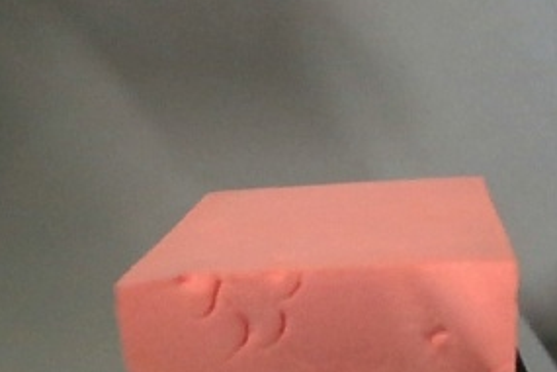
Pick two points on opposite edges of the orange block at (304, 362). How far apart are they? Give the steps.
True span ~ 5.8 cm
Endpoints: (128, 362), (514, 362)
Apparent span = 514 - 128 = 386 px
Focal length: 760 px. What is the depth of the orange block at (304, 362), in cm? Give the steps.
Depth = focal length * true span / apparent span = 760 * 5.8 / 386 = 11.4 cm
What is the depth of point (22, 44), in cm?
30.3
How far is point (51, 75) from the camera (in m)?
0.305
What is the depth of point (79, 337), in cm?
32.6
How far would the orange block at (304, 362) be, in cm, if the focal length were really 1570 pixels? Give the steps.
Depth = focal length * true span / apparent span = 1570 * 5.8 / 386 = 23.6 cm
